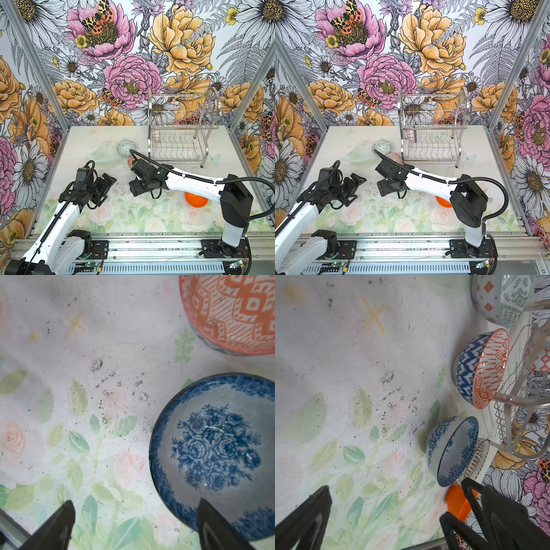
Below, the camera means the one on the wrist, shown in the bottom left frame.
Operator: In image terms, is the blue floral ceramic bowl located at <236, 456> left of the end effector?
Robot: no
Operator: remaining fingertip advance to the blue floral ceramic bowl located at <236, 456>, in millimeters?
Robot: 59 mm
